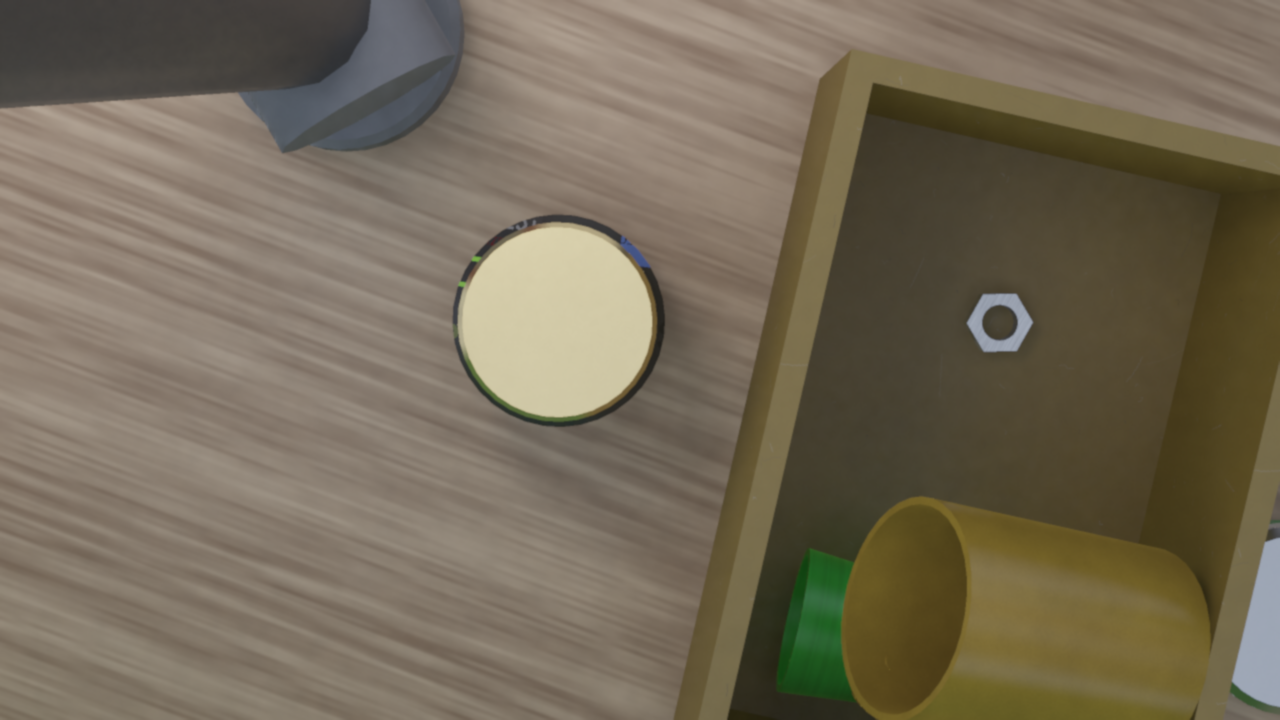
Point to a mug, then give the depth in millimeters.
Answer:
(1022,621), 936 millimeters

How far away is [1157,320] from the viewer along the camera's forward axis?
1.137 m

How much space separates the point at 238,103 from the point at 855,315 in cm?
29.6

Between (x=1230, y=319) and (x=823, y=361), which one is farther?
(x=823, y=361)

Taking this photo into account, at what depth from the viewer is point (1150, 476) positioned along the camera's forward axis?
114.0 centimetres

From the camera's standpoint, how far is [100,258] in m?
1.138

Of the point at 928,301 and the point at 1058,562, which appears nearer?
the point at 1058,562

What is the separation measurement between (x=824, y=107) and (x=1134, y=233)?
17.6 centimetres

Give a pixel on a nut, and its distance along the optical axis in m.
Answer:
[1017, 328], 1.123 m

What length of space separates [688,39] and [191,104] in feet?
0.747

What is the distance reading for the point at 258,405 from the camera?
1.141 metres

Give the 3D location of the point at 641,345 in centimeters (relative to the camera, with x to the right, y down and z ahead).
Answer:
(0.1, -0.6, 101.6)

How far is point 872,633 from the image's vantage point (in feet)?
3.292

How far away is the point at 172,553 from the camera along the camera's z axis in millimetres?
1143

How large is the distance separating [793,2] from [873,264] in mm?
124

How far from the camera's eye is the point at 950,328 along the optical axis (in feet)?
3.729

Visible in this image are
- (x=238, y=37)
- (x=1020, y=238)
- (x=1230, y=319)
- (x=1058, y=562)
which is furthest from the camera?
(x=1020, y=238)

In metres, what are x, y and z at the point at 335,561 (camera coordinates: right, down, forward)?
(-0.139, 0.092, 1.144)

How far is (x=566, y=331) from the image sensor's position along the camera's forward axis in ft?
3.332
